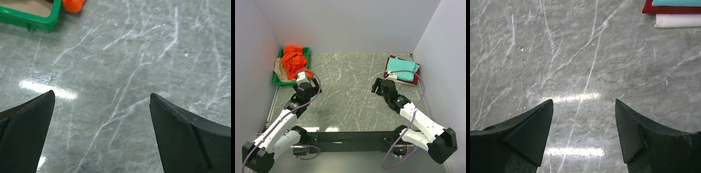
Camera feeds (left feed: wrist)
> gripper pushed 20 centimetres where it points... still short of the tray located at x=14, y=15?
no
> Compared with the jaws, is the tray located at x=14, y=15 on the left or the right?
left
